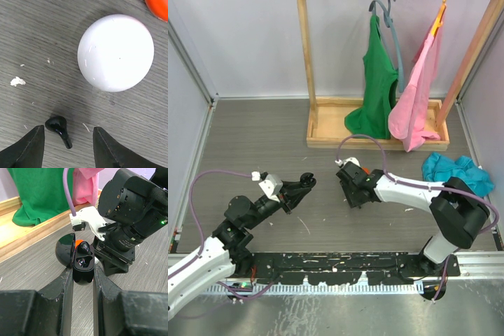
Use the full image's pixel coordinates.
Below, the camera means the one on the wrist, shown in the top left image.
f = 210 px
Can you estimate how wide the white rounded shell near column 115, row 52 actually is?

48 mm

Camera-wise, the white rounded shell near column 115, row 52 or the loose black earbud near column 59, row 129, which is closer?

the white rounded shell

